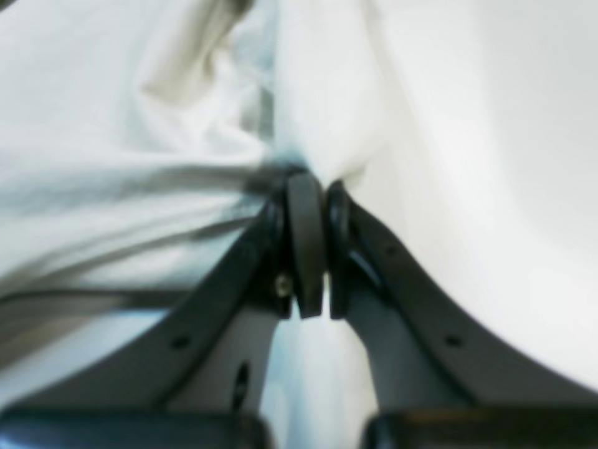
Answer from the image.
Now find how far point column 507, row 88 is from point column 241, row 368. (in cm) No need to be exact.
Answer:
16 centimeters
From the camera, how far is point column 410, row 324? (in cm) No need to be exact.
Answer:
6 centimeters
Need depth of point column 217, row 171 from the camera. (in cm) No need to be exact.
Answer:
14 centimeters
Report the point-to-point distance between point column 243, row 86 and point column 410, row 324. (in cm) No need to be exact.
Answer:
13 centimeters
